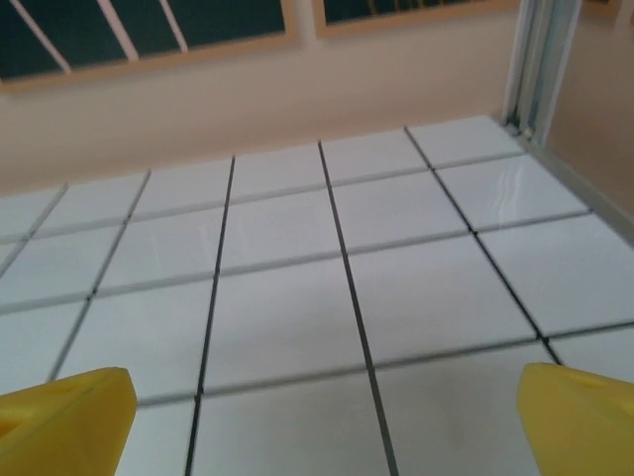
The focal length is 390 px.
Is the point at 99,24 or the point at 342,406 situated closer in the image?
the point at 342,406

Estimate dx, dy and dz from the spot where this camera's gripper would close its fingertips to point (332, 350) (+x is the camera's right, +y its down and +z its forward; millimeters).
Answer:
(7, 31, 143)

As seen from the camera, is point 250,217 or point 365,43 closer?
point 250,217

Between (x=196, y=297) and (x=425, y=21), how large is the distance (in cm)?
36.7

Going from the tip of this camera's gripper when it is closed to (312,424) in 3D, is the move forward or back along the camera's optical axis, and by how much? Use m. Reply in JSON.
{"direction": "forward", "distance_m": 0.110}

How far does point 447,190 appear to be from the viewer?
345 mm

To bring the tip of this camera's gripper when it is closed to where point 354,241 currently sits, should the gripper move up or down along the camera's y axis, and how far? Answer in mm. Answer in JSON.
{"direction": "up", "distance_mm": 35}

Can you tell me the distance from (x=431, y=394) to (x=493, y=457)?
3.9cm

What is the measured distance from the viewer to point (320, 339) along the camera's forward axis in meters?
0.243

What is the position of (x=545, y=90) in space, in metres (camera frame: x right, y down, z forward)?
(0.257, -0.170, 0.435)

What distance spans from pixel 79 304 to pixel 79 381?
0.828ft

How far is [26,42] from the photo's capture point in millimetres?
394

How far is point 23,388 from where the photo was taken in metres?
0.245

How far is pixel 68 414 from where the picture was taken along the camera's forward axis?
71 millimetres

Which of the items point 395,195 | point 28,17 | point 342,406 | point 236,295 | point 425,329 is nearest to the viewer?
point 342,406

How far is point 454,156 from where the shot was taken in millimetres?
389

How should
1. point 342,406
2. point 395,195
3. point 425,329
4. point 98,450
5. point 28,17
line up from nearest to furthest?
point 98,450 < point 342,406 < point 425,329 < point 395,195 < point 28,17

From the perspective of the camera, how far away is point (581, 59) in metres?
0.386

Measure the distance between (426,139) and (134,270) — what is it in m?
0.317

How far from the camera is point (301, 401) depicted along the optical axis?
8.42 inches

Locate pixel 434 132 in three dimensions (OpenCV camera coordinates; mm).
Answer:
(131, -122, 434)

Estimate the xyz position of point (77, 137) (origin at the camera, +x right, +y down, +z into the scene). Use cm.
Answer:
(-28.1, -12.3, 45.6)

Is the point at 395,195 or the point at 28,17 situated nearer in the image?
the point at 395,195

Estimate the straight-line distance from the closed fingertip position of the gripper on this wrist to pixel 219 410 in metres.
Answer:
0.148

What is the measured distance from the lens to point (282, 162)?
1.398 feet

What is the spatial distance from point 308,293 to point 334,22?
0.298 metres

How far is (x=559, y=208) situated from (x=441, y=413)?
0.665 feet
